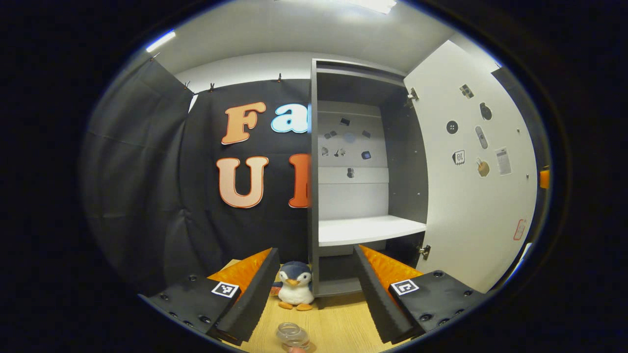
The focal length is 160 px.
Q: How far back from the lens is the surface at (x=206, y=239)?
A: 734 mm
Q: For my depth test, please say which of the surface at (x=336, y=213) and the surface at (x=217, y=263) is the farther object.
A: the surface at (x=217, y=263)
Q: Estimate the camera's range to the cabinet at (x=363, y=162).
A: 667 mm
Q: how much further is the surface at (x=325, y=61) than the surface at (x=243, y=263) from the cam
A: 298 mm
